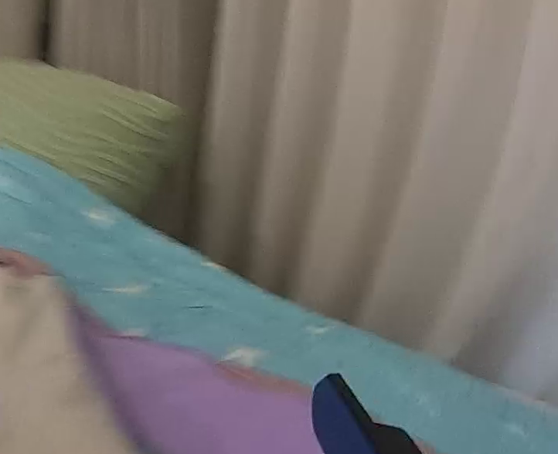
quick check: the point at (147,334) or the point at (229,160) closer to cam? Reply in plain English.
Comparing how far the point at (147,334) and the point at (229,160) are from the camera, the nearer is the point at (147,334).
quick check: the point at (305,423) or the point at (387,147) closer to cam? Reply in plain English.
Comparing how far the point at (305,423) and the point at (387,147) are from the camera, the nearer is the point at (305,423).
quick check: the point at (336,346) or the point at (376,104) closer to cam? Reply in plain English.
Comparing how far the point at (336,346) and the point at (376,104) are from the camera, the nearer is the point at (336,346).
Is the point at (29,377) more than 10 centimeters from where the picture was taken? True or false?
true
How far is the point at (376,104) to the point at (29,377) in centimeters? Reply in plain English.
The segment joining the point at (376,104) and the point at (29,377) has a length of 53.4 centimeters.
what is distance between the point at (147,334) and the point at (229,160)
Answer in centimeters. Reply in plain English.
The 3D distance between the point at (147,334) and the point at (229,160) comes to 43.0 centimeters.
